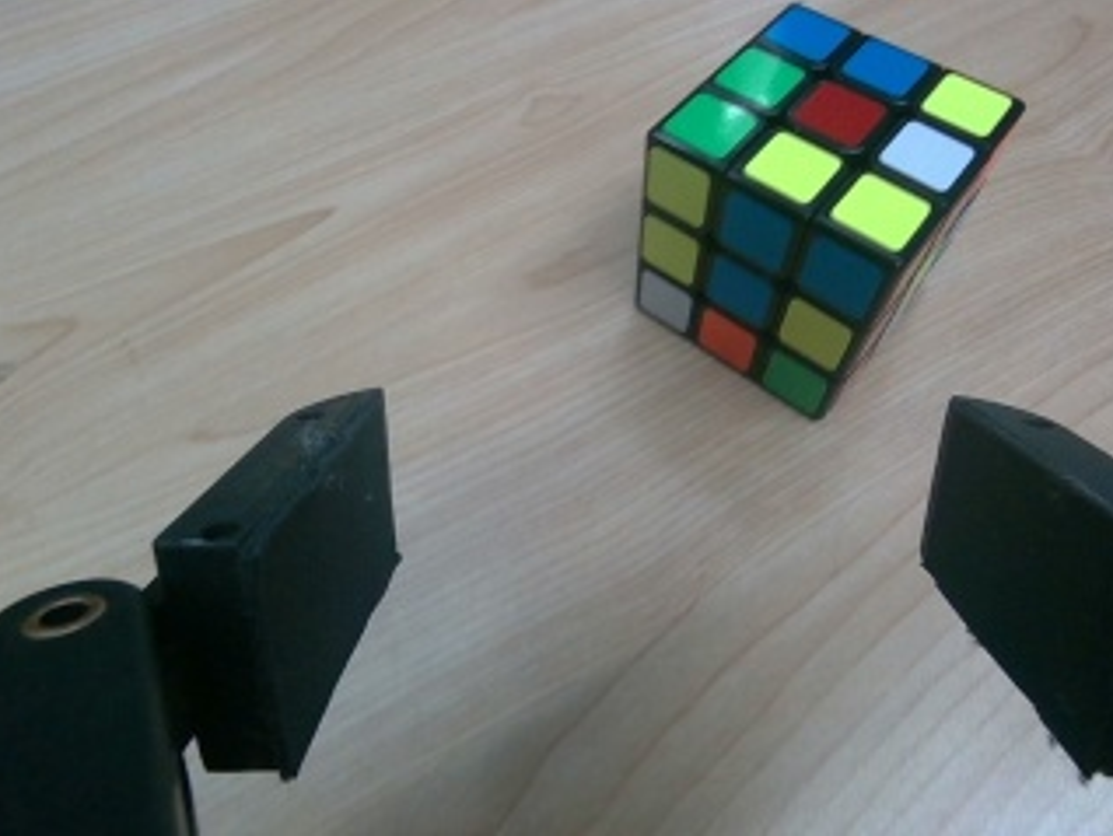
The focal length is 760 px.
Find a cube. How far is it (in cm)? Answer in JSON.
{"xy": [827, 204], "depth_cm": 13.9}
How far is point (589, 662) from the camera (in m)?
0.15
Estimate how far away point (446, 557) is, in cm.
16.6
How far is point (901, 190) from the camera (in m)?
0.14
